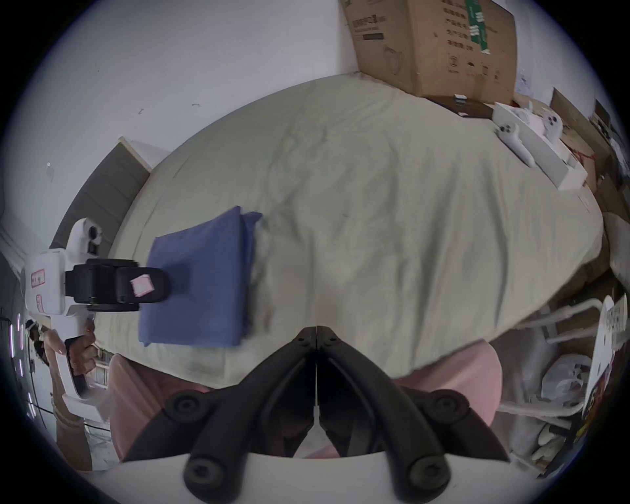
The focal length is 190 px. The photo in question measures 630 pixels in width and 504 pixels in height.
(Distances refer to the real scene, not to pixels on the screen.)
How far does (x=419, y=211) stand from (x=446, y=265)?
0.251 feet

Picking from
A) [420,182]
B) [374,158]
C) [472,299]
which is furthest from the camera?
[374,158]

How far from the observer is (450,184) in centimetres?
21.1

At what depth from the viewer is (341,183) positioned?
262 mm

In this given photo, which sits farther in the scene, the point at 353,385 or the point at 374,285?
the point at 374,285

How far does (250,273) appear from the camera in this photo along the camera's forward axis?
9.09 inches

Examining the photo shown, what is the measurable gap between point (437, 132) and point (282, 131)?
364 mm

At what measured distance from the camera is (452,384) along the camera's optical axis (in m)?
0.113

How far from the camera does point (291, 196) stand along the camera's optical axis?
0.907 ft

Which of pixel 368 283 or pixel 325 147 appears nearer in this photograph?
pixel 368 283

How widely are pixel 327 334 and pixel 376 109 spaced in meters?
0.509

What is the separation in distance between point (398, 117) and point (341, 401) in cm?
48.7

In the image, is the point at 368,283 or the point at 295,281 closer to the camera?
the point at 368,283

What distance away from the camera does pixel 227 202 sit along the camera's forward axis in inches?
12.61

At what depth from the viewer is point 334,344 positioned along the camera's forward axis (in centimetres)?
8.3

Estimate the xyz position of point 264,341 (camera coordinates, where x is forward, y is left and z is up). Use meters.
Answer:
(0.185, 0.055, -0.098)

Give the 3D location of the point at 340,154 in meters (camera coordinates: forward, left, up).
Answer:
(0.297, -0.045, 0.171)

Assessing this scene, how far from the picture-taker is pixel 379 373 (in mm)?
61

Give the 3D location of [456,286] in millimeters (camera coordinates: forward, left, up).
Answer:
(156, -148, -35)

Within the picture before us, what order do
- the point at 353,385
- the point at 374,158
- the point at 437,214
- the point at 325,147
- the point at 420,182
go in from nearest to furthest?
1. the point at 353,385
2. the point at 437,214
3. the point at 420,182
4. the point at 374,158
5. the point at 325,147

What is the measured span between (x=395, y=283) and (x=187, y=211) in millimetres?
442

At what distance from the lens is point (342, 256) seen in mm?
208

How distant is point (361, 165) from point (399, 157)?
0.069 m
